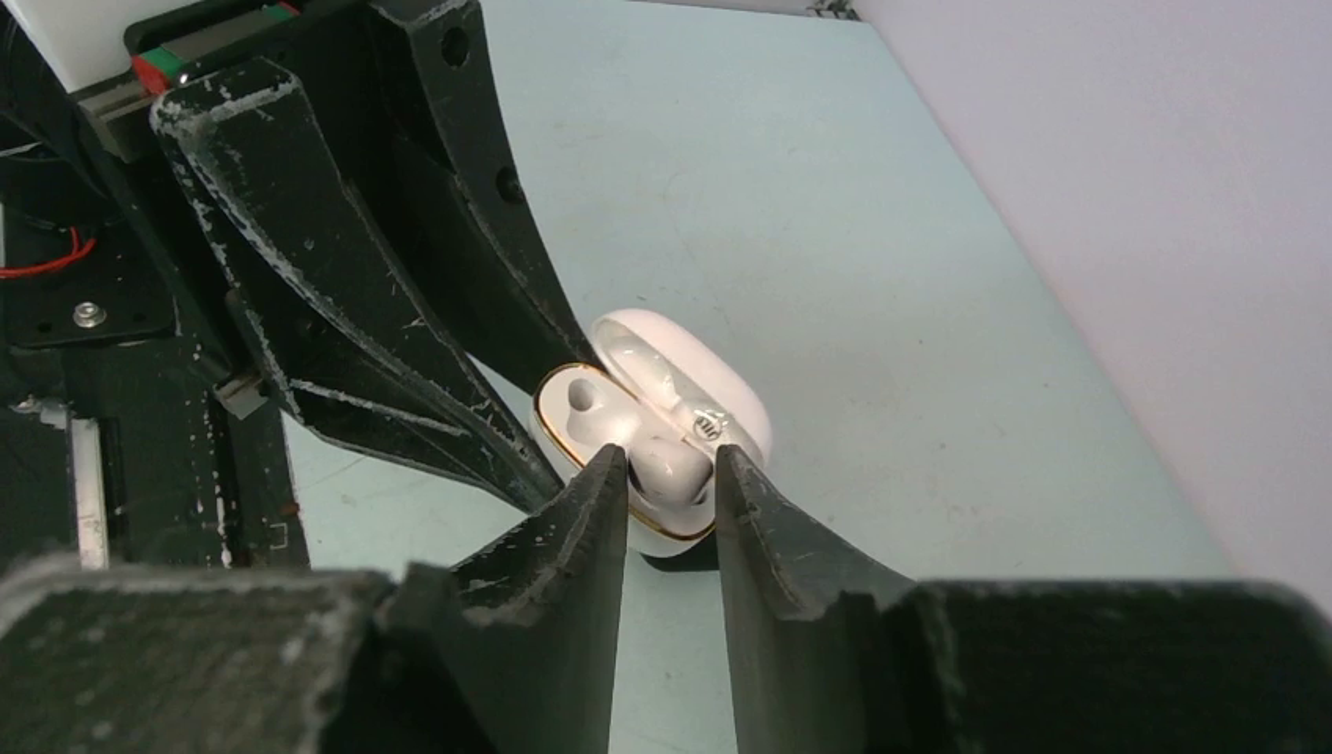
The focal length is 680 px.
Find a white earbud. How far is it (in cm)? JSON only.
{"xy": [668, 464], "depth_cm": 15.3}
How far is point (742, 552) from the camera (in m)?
0.09
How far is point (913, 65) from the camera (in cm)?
80.1
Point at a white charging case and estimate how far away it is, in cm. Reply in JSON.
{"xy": [668, 391], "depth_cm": 16.0}
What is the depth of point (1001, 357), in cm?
62.3
